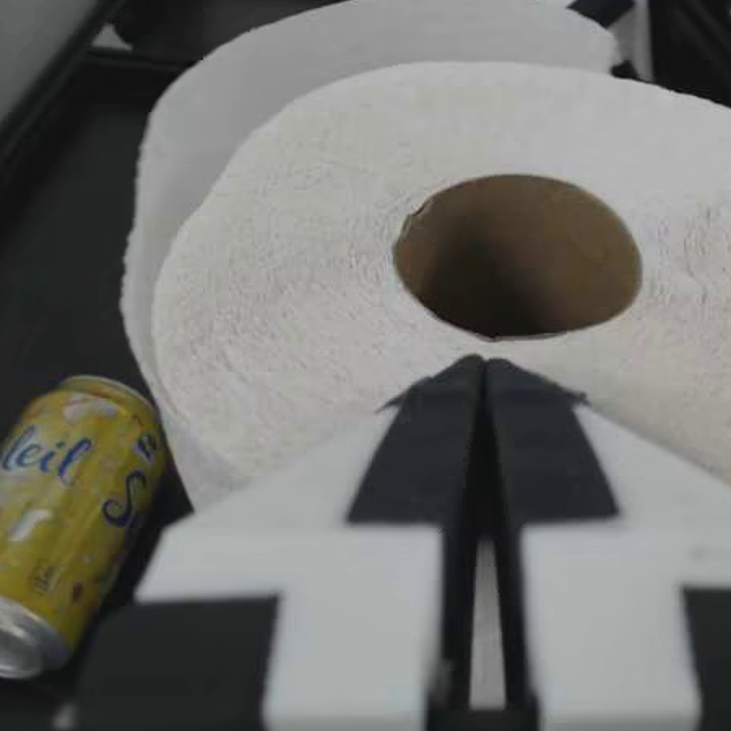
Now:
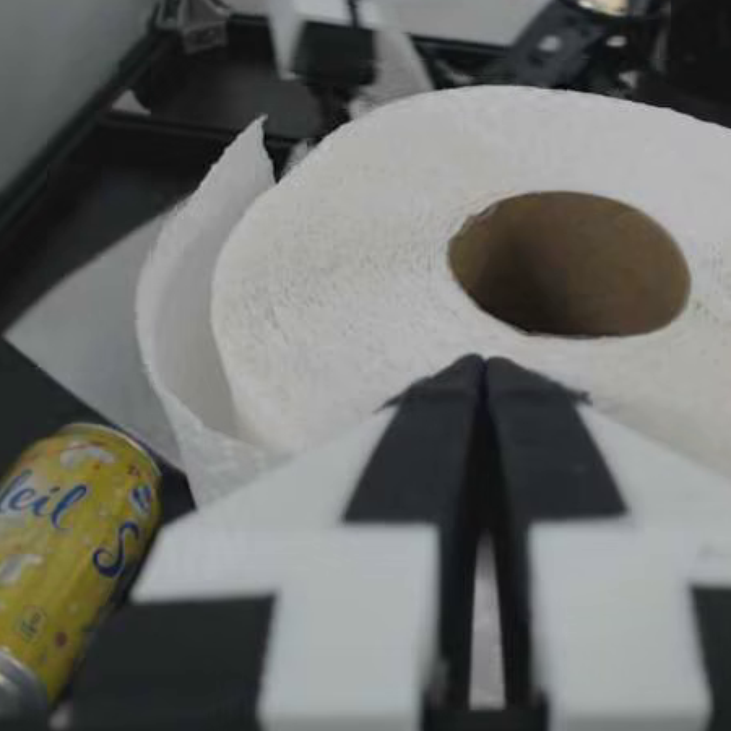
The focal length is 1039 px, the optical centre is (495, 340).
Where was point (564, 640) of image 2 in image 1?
on the gripper
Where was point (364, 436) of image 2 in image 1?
on the gripper
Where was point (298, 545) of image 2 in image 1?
on the gripper
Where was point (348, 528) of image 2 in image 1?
on the gripper
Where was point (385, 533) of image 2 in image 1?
on the gripper
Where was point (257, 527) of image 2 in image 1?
on the gripper
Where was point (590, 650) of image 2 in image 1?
on the gripper
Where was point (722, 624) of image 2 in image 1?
on the gripper
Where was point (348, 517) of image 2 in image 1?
on the gripper
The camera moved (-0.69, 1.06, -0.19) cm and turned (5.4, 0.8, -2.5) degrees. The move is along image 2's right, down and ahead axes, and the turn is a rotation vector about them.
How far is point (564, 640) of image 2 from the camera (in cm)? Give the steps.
Same point in image 1: it moves with the camera, so can't triangulate
Depth: about 6.0 cm
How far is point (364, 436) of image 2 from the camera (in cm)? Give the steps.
Same point in image 1: it moves with the camera, so can't triangulate
Depth: about 8.9 cm
